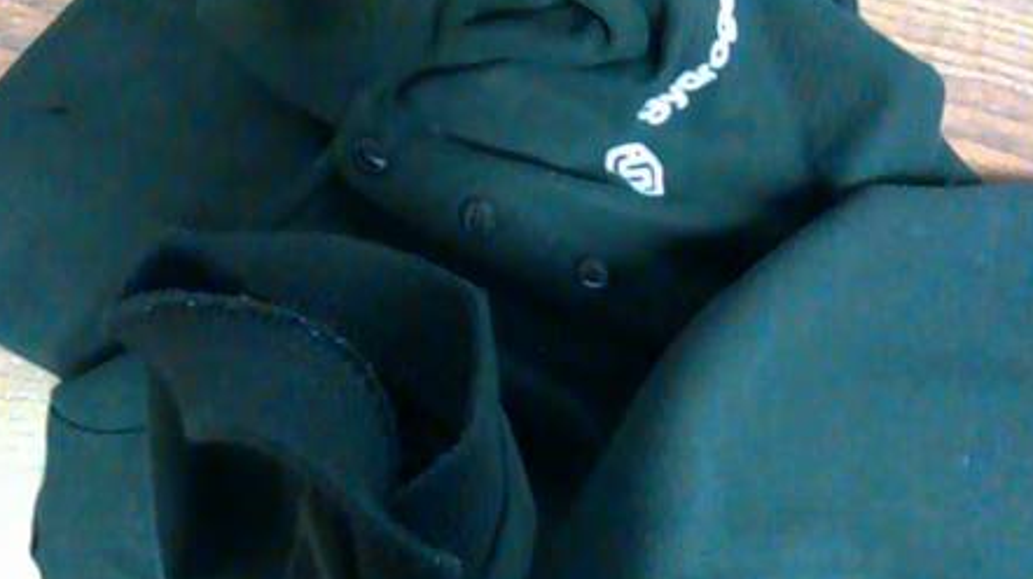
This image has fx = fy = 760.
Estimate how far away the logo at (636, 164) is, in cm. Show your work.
Actual size ≈ 2.3 cm
Edges: (613, 147), (665, 187)
Apparent size = √((665 − 613)² + (187 − 147)²) = 66 px
Depth = focal length × actual size ÷ apparent size = 760 × 2.3 ÷ 66 = 26.5 cm
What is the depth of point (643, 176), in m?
0.26
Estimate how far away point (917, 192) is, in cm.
28.4
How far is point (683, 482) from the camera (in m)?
0.25
